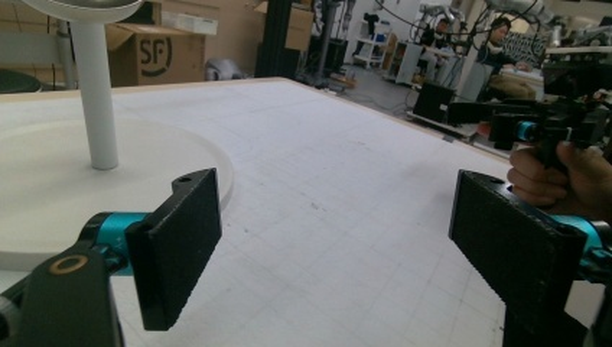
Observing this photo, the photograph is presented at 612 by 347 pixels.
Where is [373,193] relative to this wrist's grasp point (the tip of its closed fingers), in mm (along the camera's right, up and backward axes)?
(62, -13, -225)

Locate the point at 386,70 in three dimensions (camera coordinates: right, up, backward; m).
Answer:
(1.240, 1.605, -4.857)

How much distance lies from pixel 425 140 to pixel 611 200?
280mm

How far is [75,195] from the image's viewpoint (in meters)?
0.218

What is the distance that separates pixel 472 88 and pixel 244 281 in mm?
3542

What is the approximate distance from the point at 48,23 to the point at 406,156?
2.133 metres

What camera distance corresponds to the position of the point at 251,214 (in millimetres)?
259

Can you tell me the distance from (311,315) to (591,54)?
13.28 inches

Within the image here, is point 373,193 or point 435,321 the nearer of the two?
point 435,321

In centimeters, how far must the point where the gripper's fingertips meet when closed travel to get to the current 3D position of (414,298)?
14.3

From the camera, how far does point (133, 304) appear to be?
16.8cm

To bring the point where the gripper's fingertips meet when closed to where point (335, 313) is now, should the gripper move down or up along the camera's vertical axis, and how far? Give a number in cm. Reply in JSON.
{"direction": "down", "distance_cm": 7.7}

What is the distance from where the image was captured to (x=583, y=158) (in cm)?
28.0

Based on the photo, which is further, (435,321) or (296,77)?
(296,77)

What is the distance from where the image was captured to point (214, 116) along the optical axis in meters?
0.442

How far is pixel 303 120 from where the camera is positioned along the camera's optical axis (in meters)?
0.509

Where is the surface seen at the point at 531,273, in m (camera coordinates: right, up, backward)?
(0.049, -0.022, -0.067)

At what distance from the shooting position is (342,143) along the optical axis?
1.488 feet

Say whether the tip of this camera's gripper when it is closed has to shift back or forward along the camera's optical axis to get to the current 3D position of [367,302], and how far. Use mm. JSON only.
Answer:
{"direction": "forward", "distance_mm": 89}

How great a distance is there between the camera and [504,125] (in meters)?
0.287

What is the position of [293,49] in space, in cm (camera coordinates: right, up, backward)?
(-12.9, 127.8, -323.6)

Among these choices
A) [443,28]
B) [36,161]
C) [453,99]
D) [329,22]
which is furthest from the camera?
[443,28]

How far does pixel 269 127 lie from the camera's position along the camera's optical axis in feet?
1.462

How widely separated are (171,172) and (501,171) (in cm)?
48.5

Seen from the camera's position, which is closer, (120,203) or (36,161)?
(120,203)

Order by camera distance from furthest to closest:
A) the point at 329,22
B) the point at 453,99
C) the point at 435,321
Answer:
1. the point at 329,22
2. the point at 453,99
3. the point at 435,321

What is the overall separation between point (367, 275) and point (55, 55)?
205.8cm
